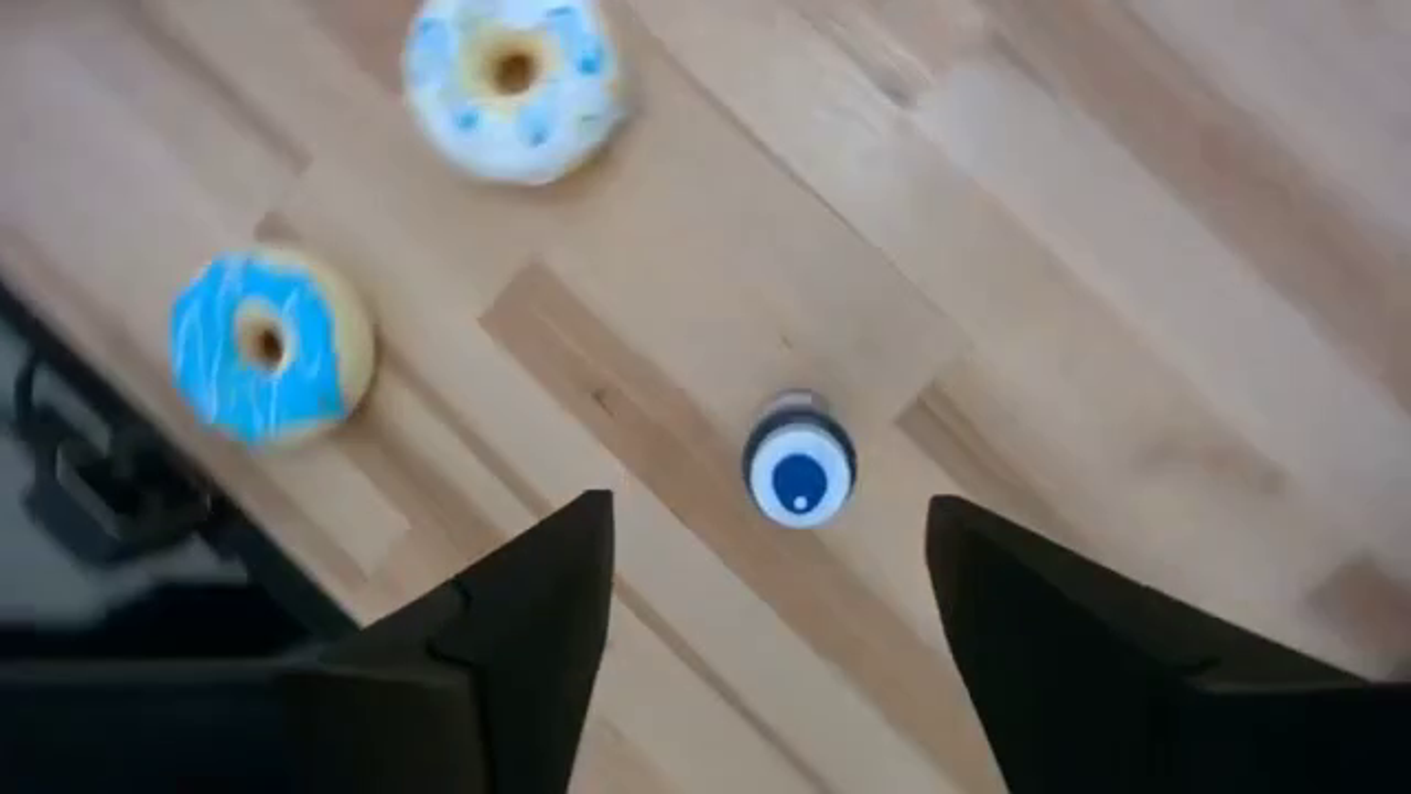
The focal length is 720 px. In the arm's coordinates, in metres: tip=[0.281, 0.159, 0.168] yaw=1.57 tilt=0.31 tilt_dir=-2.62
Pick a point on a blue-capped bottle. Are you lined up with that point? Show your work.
Blue-capped bottle: pixel (796, 477)
Where the gripper would land: (798, 439)
Error right in the picture: about 0.000 m
Error up in the picture: about -0.010 m
Picture right, in the arm's axes = (cos(yaw), sin(yaw)) = (cos(1.57), sin(1.57)) = (0.001, 1.000)
Picture up, in the arm's axes = (-sin(yaw), cos(yaw)) = (-1.000, 0.001)
Move = error right * picture right + error up * picture up = 0.000 * (0.001, 1.000) + (-0.010) * (-1.000, 0.001) = (0.010, 0.000) m
New position = tip + move = (0.281, 0.159) + (0.010, 0.000) = (0.291, 0.159) m
Distance to move = sqrt(0.010^2 + 0.000^2) = 0.010 m
Lined up (within 0.02 m)? 0.010 < 0.02, so yes
